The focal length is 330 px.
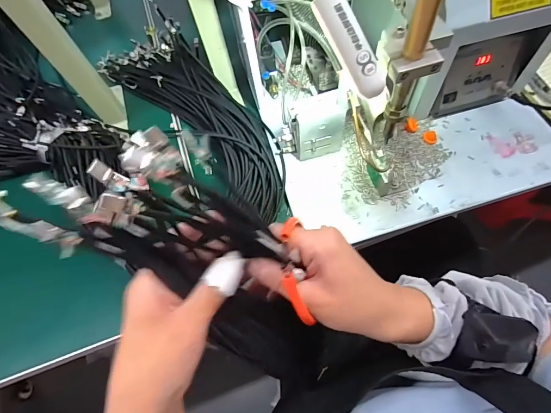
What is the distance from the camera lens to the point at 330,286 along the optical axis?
0.226 m

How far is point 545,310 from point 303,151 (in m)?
0.311

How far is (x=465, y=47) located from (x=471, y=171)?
15.6 cm

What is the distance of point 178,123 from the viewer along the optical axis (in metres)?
0.531

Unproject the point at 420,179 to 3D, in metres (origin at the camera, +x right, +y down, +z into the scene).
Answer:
(0.194, -0.036, 0.425)

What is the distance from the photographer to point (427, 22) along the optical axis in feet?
0.731

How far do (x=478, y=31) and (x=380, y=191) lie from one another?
0.214 metres

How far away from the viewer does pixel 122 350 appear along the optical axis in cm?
21.3

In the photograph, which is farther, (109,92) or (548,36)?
(109,92)

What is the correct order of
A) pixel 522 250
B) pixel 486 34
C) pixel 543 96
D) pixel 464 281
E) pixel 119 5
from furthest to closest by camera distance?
1. pixel 522 250
2. pixel 119 5
3. pixel 543 96
4. pixel 486 34
5. pixel 464 281

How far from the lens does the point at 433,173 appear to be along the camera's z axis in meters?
0.426

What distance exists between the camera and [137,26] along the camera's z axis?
689 mm

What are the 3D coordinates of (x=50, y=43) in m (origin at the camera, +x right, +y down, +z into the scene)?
(-0.265, -0.194, 0.406)

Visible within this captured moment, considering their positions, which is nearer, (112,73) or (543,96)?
(543,96)

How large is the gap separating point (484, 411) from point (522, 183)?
11.96 inches

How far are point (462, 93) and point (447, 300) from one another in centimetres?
32.2

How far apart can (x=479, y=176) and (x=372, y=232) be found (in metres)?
0.164

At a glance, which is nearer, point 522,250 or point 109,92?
point 109,92

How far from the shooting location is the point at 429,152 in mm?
440

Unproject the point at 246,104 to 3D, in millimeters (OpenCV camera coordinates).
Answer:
(-45, -165, 529)

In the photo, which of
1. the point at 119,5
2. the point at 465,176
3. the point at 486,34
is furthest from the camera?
the point at 119,5

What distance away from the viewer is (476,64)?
41.6 cm

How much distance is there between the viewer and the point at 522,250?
111.1 cm
